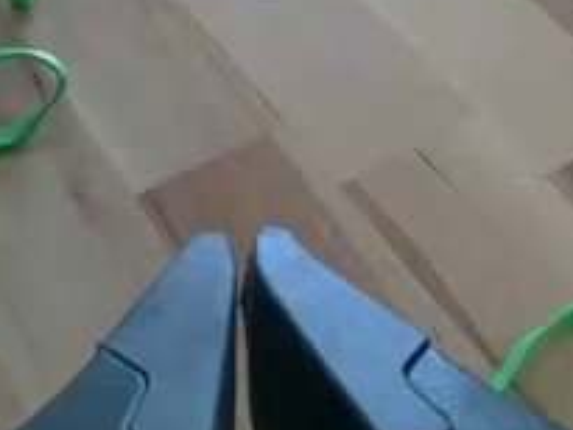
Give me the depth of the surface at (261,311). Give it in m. 0.089 meters
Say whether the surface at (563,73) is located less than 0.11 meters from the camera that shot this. No
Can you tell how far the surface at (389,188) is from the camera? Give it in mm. 221 millimeters
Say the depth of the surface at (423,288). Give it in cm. 20.7 centimeters
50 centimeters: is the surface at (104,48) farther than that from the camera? No
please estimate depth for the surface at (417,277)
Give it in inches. 8.2 inches
